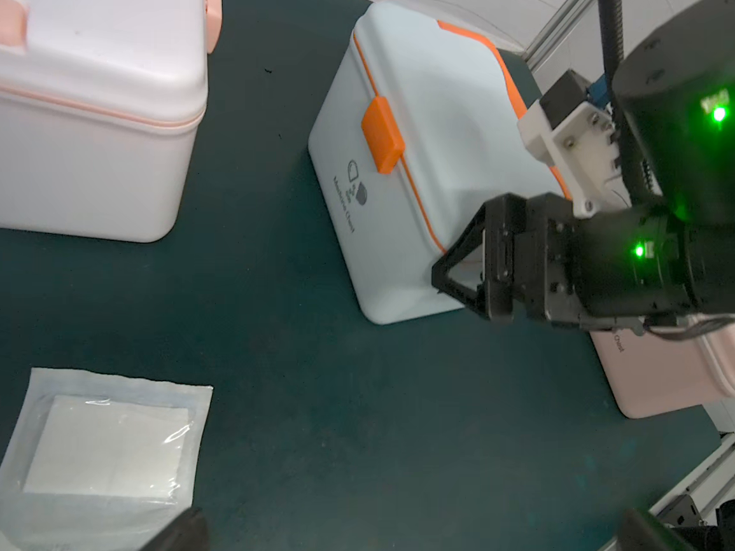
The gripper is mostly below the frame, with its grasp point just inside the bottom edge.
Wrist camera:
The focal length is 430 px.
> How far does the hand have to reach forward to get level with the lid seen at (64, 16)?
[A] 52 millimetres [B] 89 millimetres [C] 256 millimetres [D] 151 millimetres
[D]
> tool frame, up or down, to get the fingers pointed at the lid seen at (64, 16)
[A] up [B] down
[A]
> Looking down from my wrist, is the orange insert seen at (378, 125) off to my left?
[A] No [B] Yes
[B]
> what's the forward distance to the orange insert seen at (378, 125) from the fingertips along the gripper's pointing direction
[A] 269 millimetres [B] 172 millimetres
[A]
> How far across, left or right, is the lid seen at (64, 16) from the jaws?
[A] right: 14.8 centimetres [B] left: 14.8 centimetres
[B]
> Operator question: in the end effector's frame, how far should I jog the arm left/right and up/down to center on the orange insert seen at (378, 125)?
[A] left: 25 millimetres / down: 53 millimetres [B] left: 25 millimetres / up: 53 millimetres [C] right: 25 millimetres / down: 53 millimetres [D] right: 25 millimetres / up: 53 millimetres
[B]
